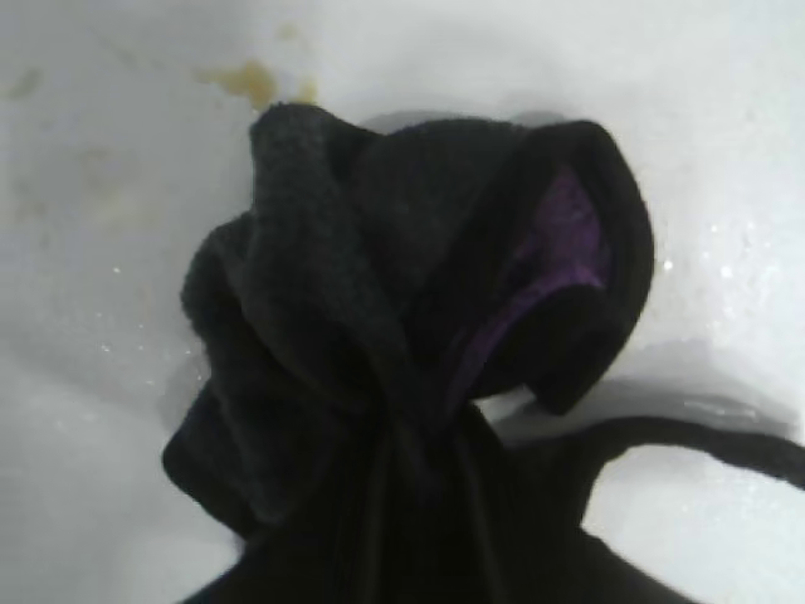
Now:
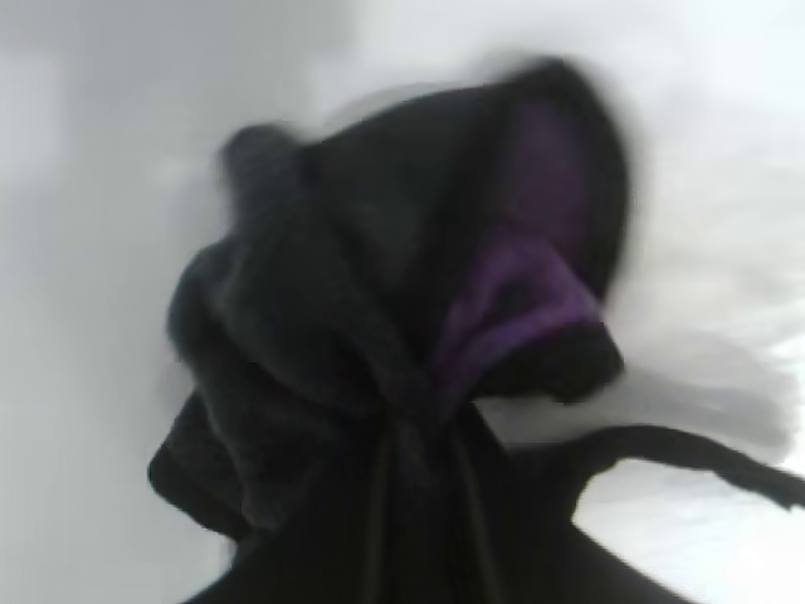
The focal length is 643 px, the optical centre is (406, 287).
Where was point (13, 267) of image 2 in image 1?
out of view
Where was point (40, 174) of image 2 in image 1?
out of view
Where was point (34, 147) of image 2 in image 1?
out of view
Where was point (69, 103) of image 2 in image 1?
out of view
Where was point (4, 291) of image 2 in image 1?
out of view
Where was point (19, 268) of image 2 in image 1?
out of view
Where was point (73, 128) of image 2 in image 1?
out of view
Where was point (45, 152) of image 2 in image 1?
out of view
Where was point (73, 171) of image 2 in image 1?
out of view
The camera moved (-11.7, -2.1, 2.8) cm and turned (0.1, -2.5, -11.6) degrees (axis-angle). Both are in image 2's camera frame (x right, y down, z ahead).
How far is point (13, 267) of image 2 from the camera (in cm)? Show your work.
Match in image 1: out of view, so can't triangulate
Depth by eye: about 13.4 cm
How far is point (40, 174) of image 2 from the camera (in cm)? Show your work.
Match in image 1: out of view, so can't triangulate
Depth by eye: about 13.0 cm
